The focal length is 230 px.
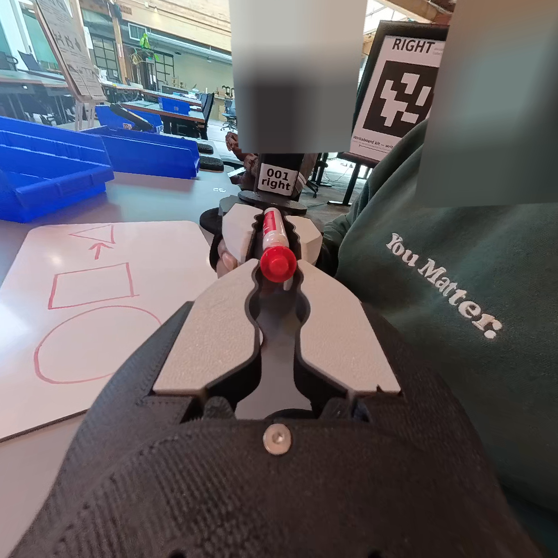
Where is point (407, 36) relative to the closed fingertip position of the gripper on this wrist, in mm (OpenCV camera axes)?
(311, -576, 421)

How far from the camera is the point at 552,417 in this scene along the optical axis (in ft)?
0.414

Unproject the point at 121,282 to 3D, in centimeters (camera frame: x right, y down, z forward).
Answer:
(-18.9, 0.4, 28.2)

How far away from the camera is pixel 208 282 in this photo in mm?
312

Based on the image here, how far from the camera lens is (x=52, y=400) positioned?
0.559 ft

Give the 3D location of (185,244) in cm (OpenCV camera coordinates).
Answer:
(-15.1, -5.5, 37.9)

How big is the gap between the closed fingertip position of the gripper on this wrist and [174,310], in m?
0.171

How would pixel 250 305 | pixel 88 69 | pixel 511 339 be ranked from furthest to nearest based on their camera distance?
pixel 88 69 → pixel 511 339 → pixel 250 305

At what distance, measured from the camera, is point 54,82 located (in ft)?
10.009

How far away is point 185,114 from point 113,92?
348.1 centimetres

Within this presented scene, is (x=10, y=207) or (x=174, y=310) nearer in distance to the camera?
(x=174, y=310)

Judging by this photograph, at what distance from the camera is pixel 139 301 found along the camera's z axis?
263mm

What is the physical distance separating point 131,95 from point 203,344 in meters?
6.541

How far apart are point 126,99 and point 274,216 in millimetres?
6464

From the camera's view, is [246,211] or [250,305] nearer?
[250,305]

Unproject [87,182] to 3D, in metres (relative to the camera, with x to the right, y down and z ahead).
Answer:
(-0.350, -0.176, 0.427)

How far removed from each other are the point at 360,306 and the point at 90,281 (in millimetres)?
312

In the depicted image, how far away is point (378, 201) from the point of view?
276 mm

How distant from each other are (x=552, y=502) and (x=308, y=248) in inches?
7.66

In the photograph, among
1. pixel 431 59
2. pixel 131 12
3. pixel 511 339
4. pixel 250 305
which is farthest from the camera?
pixel 131 12

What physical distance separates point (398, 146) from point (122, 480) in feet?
1.195

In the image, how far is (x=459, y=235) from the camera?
0.606ft

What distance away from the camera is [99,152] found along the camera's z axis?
46.3 centimetres

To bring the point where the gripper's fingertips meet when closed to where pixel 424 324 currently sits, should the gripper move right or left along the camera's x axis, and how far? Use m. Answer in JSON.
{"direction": "right", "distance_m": 0.116}

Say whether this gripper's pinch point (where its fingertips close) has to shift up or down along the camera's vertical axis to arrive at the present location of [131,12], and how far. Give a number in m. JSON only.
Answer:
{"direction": "up", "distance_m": 5.389}

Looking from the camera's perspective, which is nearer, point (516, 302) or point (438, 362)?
point (516, 302)

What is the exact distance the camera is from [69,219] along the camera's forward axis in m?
0.379
